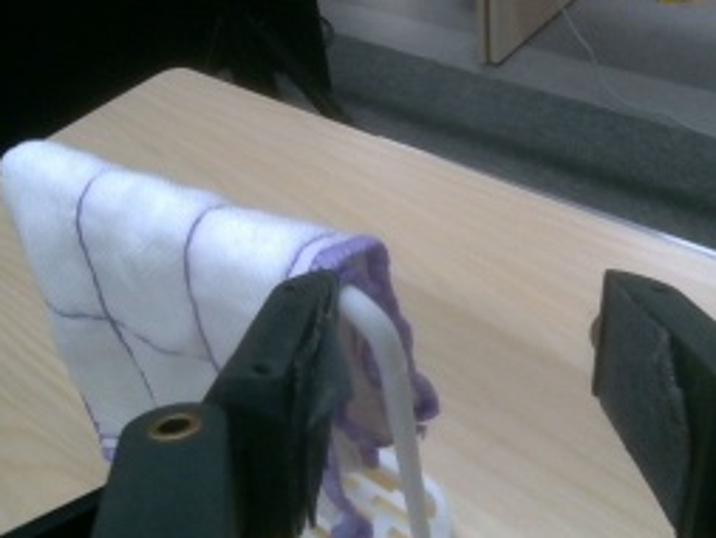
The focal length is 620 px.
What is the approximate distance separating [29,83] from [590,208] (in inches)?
44.03

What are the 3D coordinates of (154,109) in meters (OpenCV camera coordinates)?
(-0.195, -0.155, 0.615)

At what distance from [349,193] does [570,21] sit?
1.625 metres

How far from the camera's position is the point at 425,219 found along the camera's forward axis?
44.5cm

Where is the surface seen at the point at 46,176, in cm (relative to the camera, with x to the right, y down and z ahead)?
(-9.3, -2.8, 19.4)

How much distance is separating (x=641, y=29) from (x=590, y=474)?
1766 millimetres

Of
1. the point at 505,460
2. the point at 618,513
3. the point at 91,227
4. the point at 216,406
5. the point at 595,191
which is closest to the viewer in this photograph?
the point at 216,406

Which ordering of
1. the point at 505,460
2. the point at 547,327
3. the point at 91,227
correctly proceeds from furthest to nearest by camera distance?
the point at 547,327
the point at 505,460
the point at 91,227

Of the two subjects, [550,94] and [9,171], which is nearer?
[9,171]

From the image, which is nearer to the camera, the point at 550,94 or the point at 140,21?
the point at 140,21

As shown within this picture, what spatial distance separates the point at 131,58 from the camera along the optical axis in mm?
1350

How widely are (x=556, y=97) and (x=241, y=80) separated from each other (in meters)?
0.820

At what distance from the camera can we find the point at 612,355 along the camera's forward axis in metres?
0.094

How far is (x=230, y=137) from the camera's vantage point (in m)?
0.558

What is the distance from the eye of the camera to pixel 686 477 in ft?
0.237

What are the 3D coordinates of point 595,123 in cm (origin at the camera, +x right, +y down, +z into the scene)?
(58.1, -35.6, 145.6)

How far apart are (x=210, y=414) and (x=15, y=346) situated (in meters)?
0.421

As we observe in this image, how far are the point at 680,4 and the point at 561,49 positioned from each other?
1.434ft

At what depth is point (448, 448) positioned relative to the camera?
0.322m

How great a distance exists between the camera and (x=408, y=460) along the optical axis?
0.194m

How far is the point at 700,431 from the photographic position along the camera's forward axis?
2.74 inches

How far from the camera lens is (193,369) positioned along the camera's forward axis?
0.638 feet

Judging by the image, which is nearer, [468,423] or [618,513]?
[618,513]
